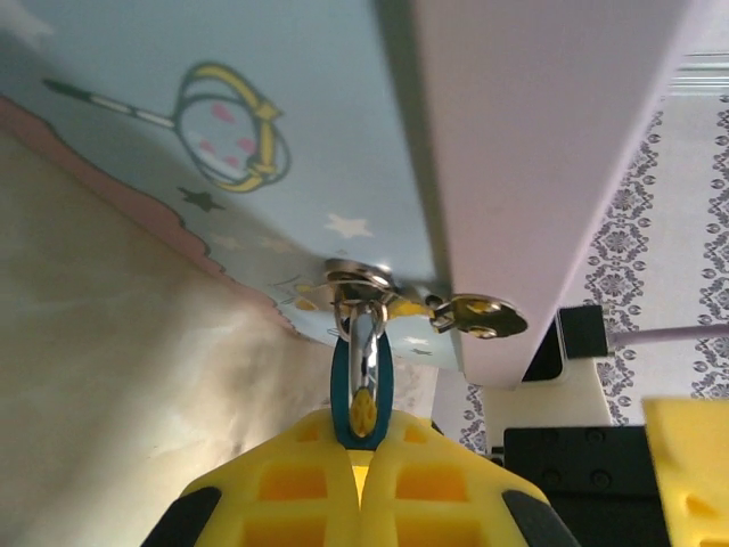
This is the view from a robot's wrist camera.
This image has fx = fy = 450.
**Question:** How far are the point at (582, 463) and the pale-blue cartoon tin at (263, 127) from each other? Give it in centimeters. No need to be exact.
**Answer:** Estimated: 16 cm.

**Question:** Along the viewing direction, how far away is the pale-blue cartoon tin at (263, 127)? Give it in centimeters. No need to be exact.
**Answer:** Its depth is about 5 cm.

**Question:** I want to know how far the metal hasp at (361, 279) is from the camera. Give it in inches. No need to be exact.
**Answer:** Maybe 3 in.

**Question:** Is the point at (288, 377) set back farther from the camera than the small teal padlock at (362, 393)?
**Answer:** yes

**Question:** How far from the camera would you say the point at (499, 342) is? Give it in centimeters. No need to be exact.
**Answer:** It's 10 cm away.

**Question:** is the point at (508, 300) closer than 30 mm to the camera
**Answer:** no

